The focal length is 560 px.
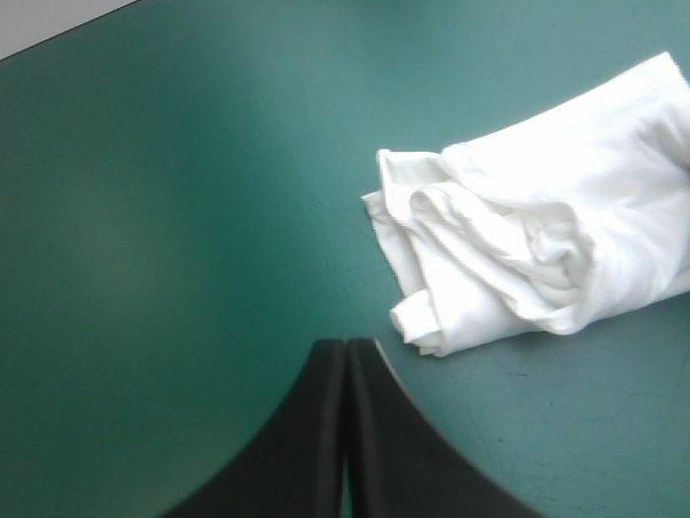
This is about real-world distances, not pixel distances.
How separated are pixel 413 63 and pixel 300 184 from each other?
13.3 centimetres

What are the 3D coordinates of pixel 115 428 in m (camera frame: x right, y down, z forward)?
(-0.162, 0.119, 0.408)

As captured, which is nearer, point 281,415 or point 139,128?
point 281,415

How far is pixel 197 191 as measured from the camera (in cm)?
44.3

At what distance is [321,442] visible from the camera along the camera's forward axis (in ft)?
0.261

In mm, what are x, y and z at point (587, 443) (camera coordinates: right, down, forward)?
(153, 116, 366)

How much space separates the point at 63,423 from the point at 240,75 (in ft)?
0.975

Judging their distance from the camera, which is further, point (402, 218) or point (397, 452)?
point (402, 218)

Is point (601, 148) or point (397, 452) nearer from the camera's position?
point (397, 452)

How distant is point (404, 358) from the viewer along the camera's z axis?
1.282ft

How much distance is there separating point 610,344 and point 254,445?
1.159 ft

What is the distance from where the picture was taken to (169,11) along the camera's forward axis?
1.601 ft

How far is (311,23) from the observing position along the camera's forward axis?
0.464 m

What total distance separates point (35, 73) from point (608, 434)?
53.1 cm

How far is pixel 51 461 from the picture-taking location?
16.13 inches

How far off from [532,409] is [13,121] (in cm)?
47.3

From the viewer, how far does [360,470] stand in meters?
0.078

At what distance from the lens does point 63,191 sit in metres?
0.460

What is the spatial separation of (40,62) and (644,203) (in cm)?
50.5

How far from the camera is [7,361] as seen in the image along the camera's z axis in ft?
1.419

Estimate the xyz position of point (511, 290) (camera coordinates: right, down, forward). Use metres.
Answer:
(0.114, 0.021, 0.388)
